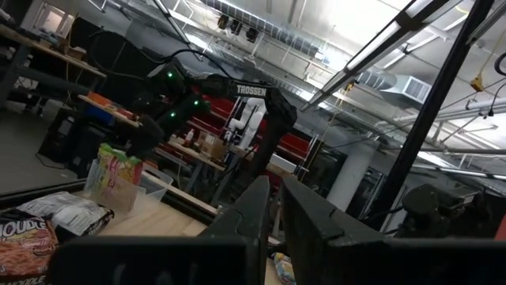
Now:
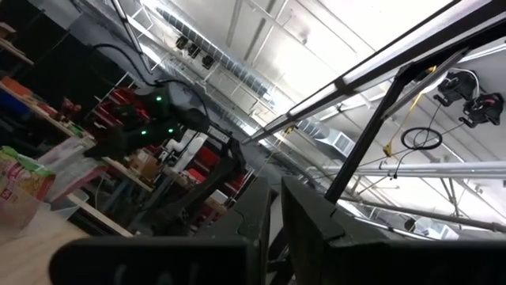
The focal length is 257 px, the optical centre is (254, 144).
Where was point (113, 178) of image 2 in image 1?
[188, 164]
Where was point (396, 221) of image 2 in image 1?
[496, 166]
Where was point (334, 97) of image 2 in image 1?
[397, 38]
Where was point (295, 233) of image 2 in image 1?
on the gripper
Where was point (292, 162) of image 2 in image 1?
[358, 120]
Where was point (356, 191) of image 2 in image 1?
[439, 139]
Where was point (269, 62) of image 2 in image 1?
[315, 18]
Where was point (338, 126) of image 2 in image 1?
[407, 70]
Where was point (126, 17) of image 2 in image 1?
[168, 11]
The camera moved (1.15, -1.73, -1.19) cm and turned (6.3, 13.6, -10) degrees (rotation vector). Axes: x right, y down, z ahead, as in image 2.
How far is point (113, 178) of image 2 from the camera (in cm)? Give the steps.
Same point in image 1: (188, 164)
Lens distortion: small
Without the rotation = (188, 164) rotated by (-6.3, -13.6, 10) degrees = (111, 177)
Disparity in x = 111 − 113 = -2 px, too small to triangulate
Depth ≈ 313.9 cm
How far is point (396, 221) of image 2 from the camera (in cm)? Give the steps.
Same point in image 1: (496, 166)
Lens distortion: small
Without the rotation = (496, 166) rotated by (-6.3, -13.6, 10) degrees = (396, 220)
Disparity in y = 220 − 221 = -1 px, too small to triangulate
Depth ≈ 417.7 cm
